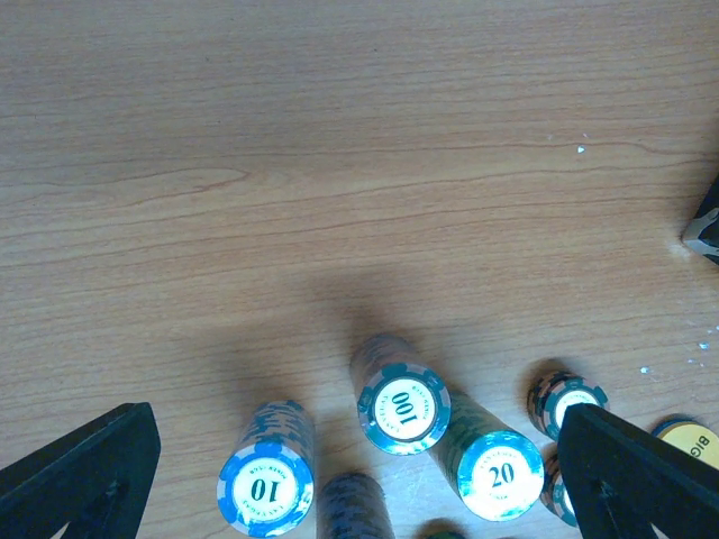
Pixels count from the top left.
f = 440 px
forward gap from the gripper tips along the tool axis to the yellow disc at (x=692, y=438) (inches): 5
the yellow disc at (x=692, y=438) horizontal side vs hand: right
